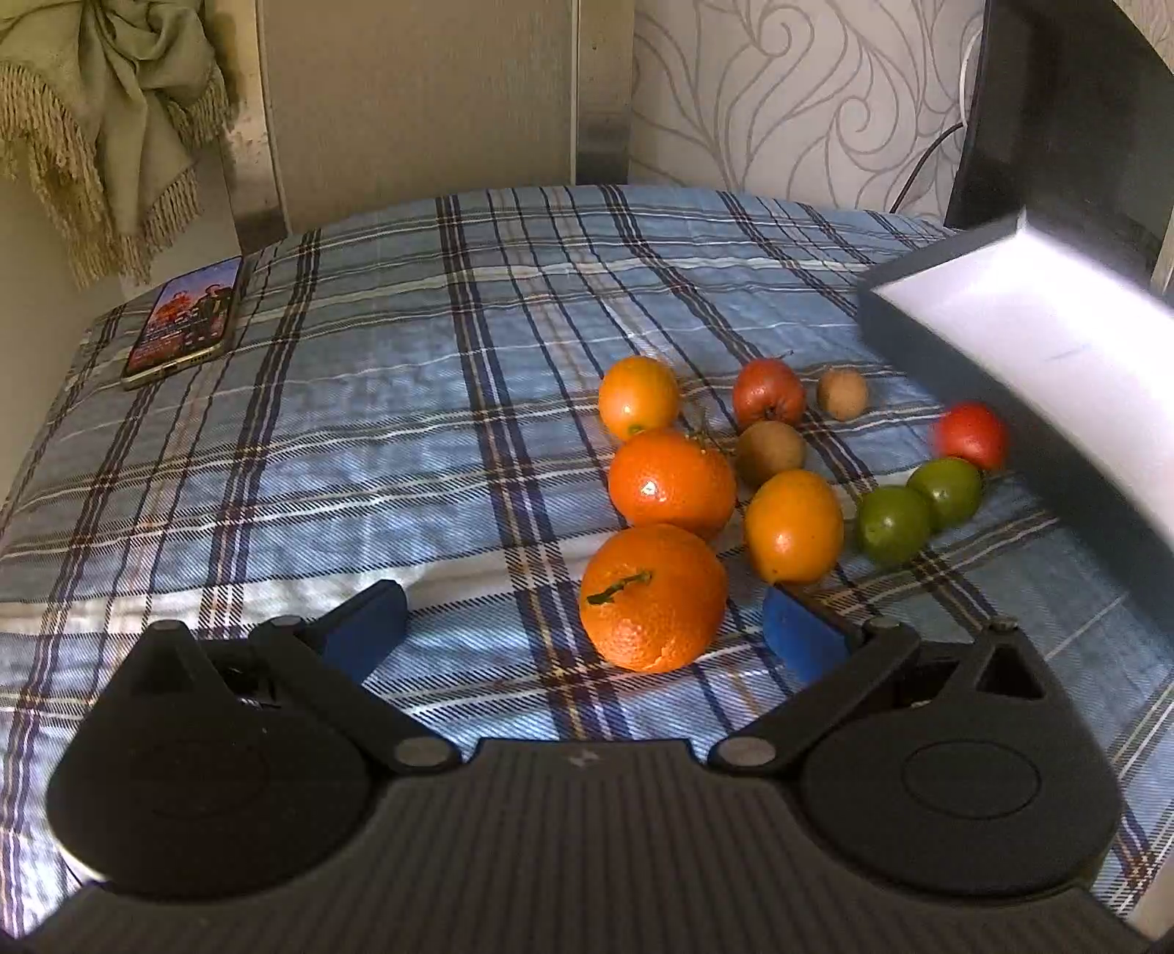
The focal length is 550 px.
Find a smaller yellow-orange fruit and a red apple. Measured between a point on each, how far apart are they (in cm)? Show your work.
Smaller yellow-orange fruit: pixel (637, 395), depth ≈ 19.3 cm
Red apple: pixel (770, 391), depth ≈ 19.9 cm
Offset in the image plane ≈ 5.1 cm
Depth offset = 19.9 − 19.3 = 0.6 cm
Distance = √(offset in the image plane² + depth offset²) = √(5.1² + 0.6²) = 5.1 cm
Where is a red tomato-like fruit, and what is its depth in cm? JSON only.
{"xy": [971, 434], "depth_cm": 17.7}
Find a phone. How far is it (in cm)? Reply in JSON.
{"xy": [184, 319], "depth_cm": 28.1}
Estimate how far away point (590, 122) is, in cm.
44.0
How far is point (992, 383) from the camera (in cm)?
18.9
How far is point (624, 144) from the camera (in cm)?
46.1
